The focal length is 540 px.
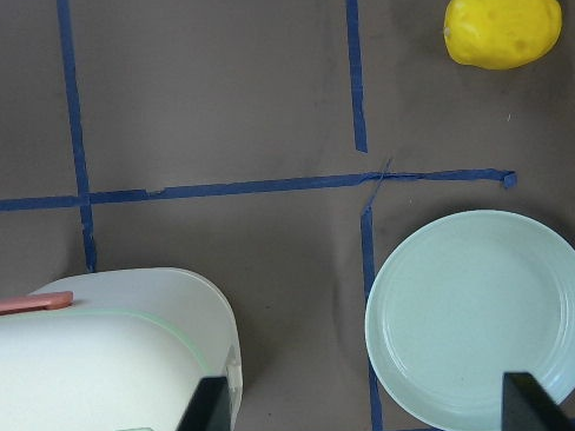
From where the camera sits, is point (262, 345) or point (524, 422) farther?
point (262, 345)

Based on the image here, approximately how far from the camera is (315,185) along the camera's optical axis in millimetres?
472

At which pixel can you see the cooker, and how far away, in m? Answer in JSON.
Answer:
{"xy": [85, 375], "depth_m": 0.319}

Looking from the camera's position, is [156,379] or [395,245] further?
[395,245]

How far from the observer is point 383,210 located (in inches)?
18.56

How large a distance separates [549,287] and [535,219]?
60mm

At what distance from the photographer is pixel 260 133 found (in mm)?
468

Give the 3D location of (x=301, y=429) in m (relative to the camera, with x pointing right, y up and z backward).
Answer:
(0.013, -0.196, -0.508)

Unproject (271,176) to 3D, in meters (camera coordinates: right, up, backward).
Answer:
(-0.014, 0.034, -0.473)

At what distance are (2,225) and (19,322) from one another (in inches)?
7.50

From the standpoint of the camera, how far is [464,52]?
40.9 cm

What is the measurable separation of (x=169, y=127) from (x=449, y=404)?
34.5 centimetres

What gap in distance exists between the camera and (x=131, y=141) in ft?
1.566

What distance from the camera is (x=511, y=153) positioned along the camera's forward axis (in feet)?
1.493

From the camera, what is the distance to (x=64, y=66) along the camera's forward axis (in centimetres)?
47.1

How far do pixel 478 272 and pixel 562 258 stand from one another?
7.1cm

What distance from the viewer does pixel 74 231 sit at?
19.43 inches
